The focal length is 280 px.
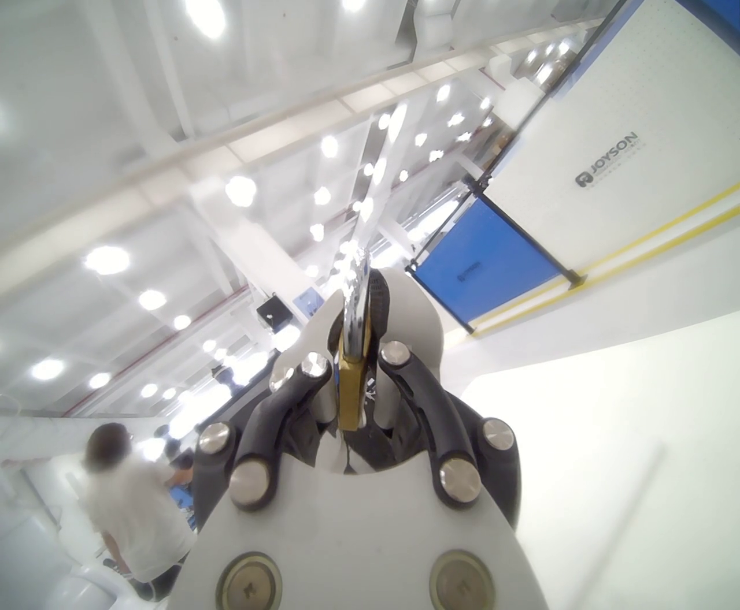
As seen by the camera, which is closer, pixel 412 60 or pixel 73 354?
pixel 73 354

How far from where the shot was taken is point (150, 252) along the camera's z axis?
293.9 centimetres

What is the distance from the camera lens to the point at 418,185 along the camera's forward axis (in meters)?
5.594

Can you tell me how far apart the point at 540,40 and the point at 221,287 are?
22.125 ft

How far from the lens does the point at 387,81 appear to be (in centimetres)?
324.4

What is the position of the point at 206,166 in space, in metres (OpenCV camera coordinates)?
(-1.347, -1.127, 2.407)

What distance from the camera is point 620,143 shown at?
1.459 metres

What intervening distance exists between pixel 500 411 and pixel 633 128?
6.174ft

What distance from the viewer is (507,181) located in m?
2.075

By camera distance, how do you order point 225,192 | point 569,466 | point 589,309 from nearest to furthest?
point 569,466 → point 589,309 → point 225,192

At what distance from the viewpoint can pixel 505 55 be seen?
401.5cm

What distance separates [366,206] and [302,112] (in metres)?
2.153

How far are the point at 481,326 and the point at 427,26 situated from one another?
3855 millimetres

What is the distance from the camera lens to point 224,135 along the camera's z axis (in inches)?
98.89

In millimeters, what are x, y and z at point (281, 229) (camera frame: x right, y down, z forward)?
(-1152, -960, 4097)

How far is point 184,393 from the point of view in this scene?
5482 millimetres

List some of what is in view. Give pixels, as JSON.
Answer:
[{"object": "brass lock", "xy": [352, 398]}, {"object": "shiny silver shackle", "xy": [356, 287]}]

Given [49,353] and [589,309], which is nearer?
[589,309]
